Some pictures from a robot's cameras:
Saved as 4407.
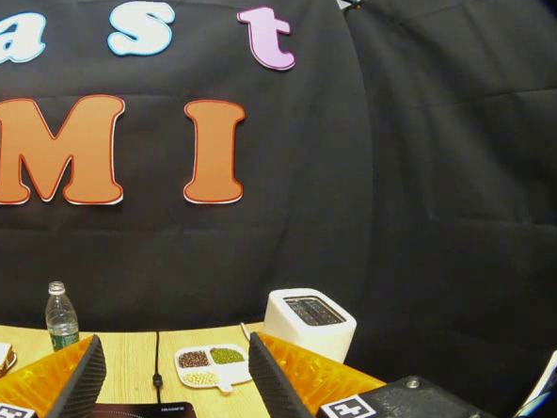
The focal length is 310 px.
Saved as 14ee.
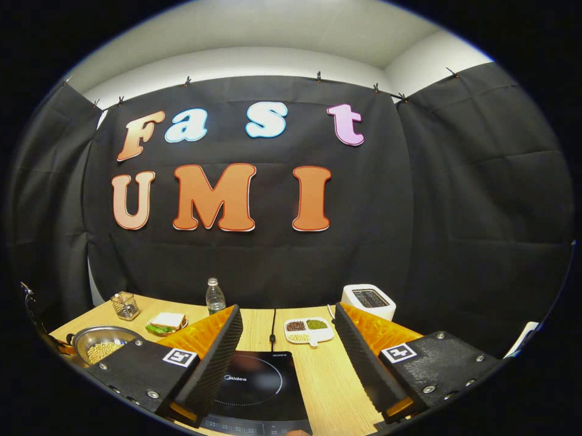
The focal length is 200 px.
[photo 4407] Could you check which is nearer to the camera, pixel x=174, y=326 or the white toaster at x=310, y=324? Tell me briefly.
The nearer one is the white toaster at x=310, y=324.

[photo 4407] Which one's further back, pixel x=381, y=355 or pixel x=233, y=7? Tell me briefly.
I think pixel x=381, y=355.

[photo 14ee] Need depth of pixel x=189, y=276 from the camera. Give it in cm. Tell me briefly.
Estimated at 73.0 centimetres.

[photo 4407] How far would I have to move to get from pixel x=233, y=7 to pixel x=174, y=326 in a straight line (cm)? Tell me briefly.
Looks like 111.2 centimetres.

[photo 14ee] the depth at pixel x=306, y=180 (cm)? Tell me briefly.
The camera is 79.7 centimetres from pixel x=306, y=180.

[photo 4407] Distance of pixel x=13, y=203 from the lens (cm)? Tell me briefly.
The camera is 50.8 centimetres from pixel x=13, y=203.

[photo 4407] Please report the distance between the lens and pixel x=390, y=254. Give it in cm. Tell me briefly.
Depth: 96.1 centimetres.

